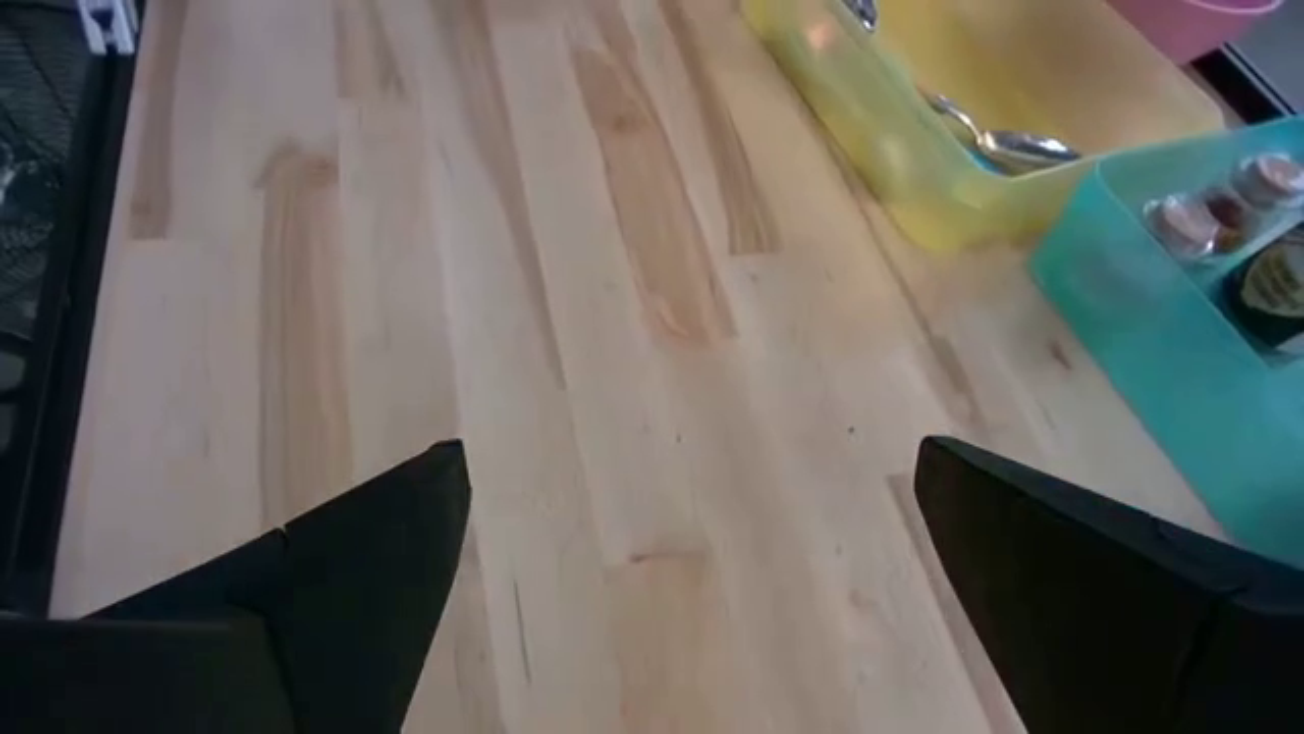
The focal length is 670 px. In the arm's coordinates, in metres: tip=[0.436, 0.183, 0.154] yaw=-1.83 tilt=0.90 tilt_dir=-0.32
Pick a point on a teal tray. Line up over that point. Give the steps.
Teal tray: at (1215, 394)
Where the gripper would land: (639, 635)
Gap right in the picture ≈ 0.257 m
Gap up in the picture ≈ 0.102 m
Picture right, in the arm's axes = (cos(yaw), sin(yaw)) = (cos(-1.83), sin(-1.83)) = (-0.256, -0.967)
Picture up, in the arm's axes = (-sin(yaw), cos(yaw)) = (0.967, -0.256)
Move = gap right × picture right + gap up × picture up = 0.257 × (-0.256, -0.967) + 0.102 × (0.967, -0.256) = (0.033, -0.275) m
New position = tip + move = (0.436, 0.183) + (0.033, -0.275) = (0.469, -0.092) m
Length of the move = √(0.033² + (-0.275)²) = 0.277 m
Lined up already (within 0.02 m)? 0.277 ≥ 0.02, so no
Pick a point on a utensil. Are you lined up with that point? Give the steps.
Utensil: at (1025, 151)
Where the gripper would land: (639, 635)
Gap right in the picture ≈ 0.230 m
Gap up in the picture ≈ 0.275 m
Picture right, in the arm's axes = (cos(yaw), sin(yaw)) = (cos(-1.83), sin(-1.83)) = (-0.256, -0.967)
Picture up, in the arm's axes = (-sin(yaw), cos(yaw)) = (0.967, -0.256)
Move = gap right × picture right + gap up × picture up = 0.230 × (-0.256, -0.967) + 0.275 × (0.967, -0.256) = (0.207, -0.293) m
New position = tip + move = (0.436, 0.183) + (0.207, -0.293) = (0.643, -0.110) m
Length of the move = √(0.207² + (-0.293)²) = 0.359 m
Lined up (within 0.02 m)? 0.359 ≥ 0.02, so no
